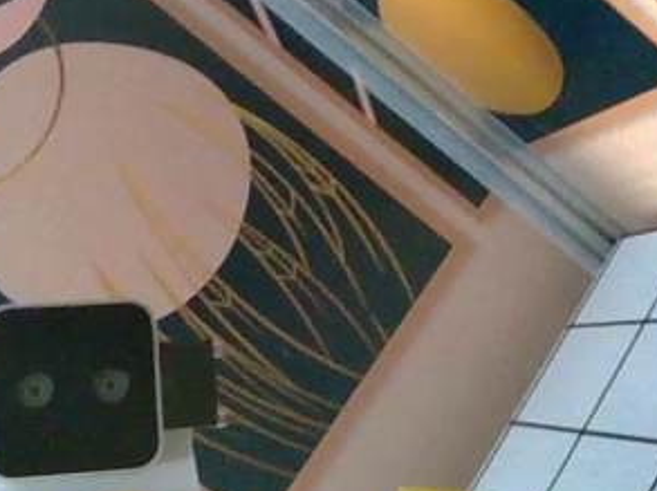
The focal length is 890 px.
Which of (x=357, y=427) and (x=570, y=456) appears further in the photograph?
(x=357, y=427)

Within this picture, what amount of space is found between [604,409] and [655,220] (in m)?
0.22

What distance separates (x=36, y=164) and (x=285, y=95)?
0.758 ft

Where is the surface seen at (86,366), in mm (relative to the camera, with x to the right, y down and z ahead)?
(-59, 30, 214)

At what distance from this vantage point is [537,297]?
2.800ft

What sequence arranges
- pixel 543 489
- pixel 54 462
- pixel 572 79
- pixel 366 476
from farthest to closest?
pixel 366 476 → pixel 572 79 → pixel 543 489 → pixel 54 462

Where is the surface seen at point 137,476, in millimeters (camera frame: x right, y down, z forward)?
(-46, 56, 214)

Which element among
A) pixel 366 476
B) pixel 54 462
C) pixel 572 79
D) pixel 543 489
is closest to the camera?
pixel 54 462

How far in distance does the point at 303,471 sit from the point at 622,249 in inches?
13.42

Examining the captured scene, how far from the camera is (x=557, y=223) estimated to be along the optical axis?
33.47 inches

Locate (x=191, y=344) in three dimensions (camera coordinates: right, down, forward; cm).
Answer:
(-3.6, 2.5, 22.9)

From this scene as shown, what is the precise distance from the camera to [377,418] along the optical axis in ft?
2.59

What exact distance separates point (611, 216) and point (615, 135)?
0.415 ft

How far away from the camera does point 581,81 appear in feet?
2.33

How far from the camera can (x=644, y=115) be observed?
0.70 metres

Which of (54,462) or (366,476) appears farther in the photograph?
(366,476)

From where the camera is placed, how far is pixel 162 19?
779 mm

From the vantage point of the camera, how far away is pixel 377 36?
81.0 cm

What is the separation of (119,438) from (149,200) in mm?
561

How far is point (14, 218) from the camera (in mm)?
720

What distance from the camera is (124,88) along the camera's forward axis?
0.76 meters

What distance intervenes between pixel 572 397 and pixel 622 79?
0.810ft

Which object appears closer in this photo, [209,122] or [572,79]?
[572,79]
